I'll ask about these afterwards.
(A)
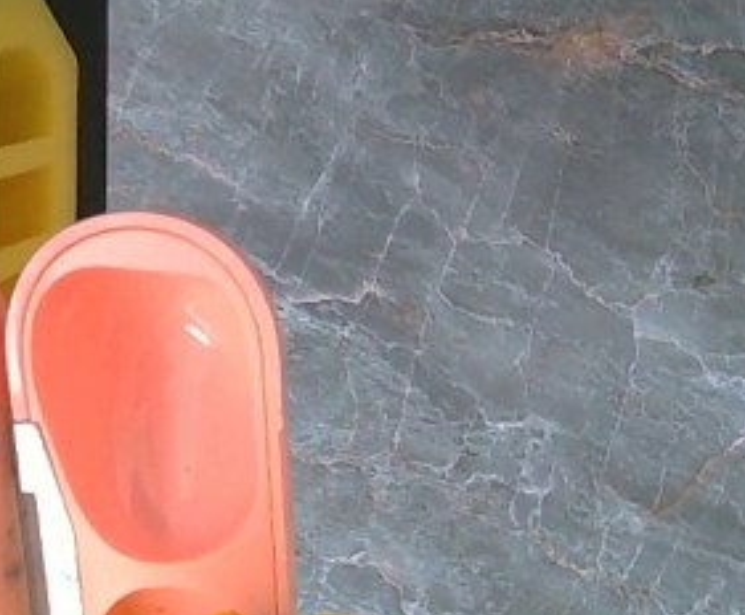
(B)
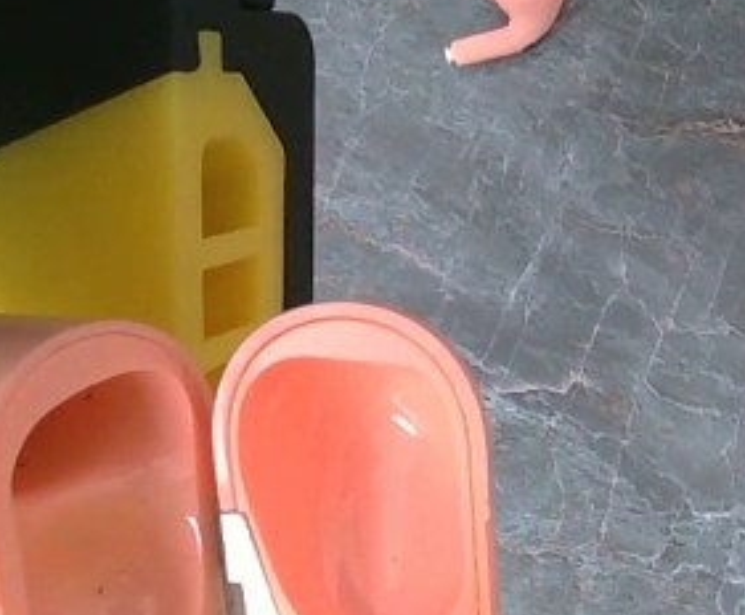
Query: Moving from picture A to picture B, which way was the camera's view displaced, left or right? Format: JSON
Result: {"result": "left"}
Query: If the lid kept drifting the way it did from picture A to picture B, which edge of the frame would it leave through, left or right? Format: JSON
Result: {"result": "right"}
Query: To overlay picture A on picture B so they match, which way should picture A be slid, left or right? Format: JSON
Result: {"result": "right"}
